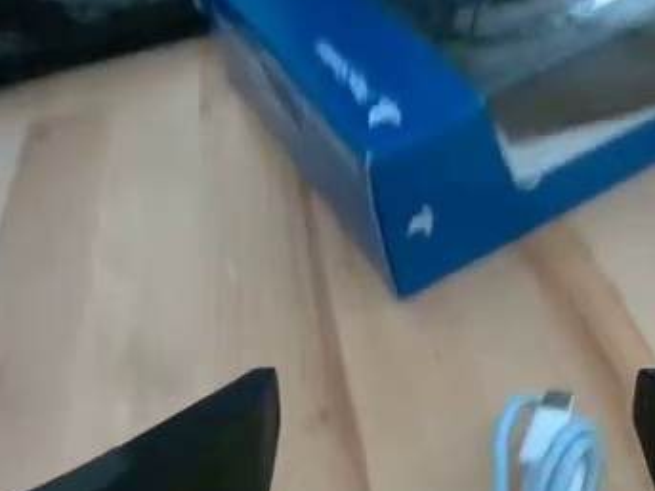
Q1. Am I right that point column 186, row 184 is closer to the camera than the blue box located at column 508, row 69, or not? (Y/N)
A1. N

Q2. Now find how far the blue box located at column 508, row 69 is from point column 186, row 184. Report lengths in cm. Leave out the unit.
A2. 15.3

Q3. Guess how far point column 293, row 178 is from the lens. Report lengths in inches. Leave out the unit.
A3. 10.7

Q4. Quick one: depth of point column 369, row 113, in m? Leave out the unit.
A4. 0.177

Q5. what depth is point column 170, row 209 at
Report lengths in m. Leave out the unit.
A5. 0.276

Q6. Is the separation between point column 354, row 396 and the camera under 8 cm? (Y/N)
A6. N

